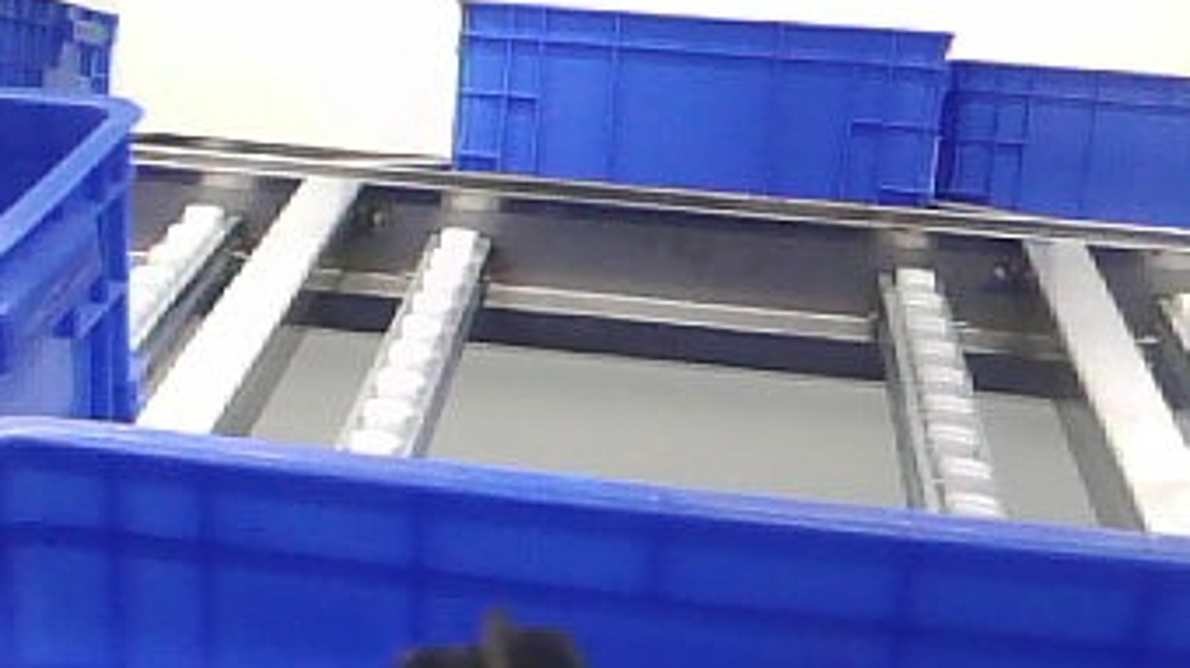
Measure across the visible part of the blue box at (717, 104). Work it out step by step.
True span ≈ 41.4 cm
Endpoints: (458, 88), (937, 119)
Apparent span = √((937 - 458)² + (119 - 88)²) = 480 px
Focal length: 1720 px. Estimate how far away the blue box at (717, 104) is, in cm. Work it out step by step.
Depth = focal length × true span / apparent span = 1720 × 41.4 / 480 = 148.3 cm
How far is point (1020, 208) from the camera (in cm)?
179.0
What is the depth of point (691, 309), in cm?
116.9
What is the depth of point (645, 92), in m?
1.504
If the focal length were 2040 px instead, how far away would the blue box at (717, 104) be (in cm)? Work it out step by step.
Depth = focal length × true span / apparent span = 2040 × 41.4 / 480 = 175.9 cm
